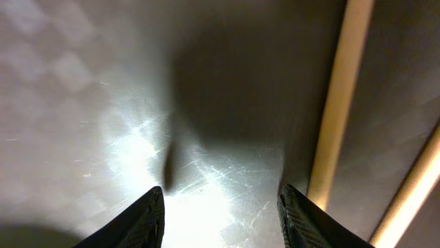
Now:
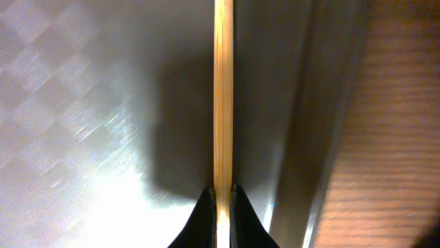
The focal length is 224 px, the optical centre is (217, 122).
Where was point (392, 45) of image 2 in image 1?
out of view
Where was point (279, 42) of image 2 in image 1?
out of view
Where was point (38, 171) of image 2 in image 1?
[194, 155]
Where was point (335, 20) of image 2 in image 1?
out of view
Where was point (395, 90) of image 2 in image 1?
out of view
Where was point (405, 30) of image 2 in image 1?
out of view
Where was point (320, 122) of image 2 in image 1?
out of view
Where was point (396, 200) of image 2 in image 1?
out of view
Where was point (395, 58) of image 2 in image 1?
out of view
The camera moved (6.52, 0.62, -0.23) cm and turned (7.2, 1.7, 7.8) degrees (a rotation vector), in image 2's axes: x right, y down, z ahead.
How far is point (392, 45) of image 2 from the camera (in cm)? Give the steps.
Same point in image 1: out of view, so can't triangulate
Depth by eye ~ 9.1 cm
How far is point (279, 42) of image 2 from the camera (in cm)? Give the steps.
Same point in image 1: out of view, so can't triangulate
Depth by eye ~ 8.7 cm
